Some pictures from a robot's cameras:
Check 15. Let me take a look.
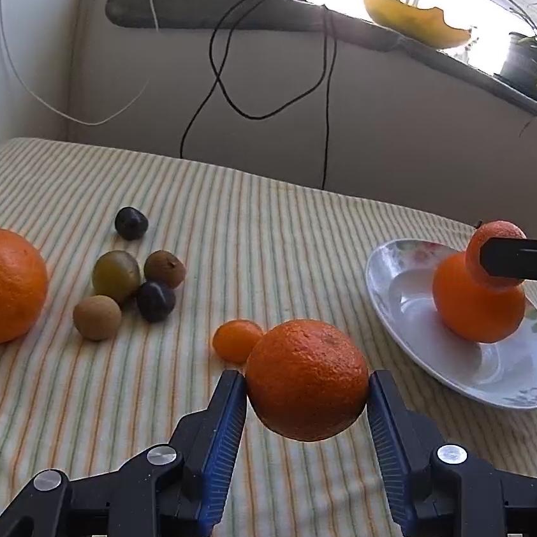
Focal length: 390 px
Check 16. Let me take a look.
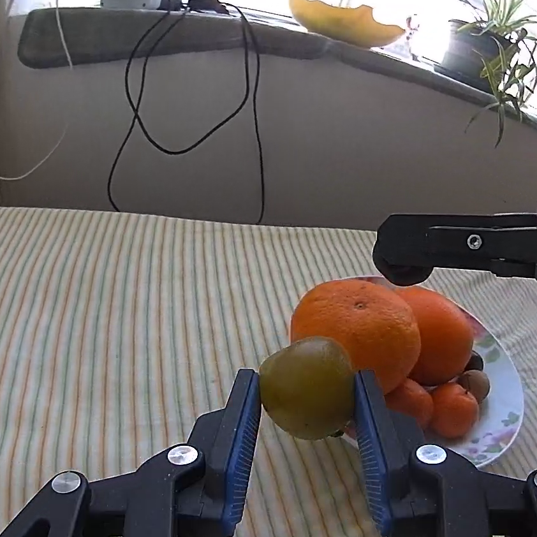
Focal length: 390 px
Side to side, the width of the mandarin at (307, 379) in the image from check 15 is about 4 cm.
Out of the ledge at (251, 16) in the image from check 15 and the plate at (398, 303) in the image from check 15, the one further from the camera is the ledge.
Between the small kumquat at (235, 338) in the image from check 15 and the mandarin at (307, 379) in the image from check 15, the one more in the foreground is the mandarin.
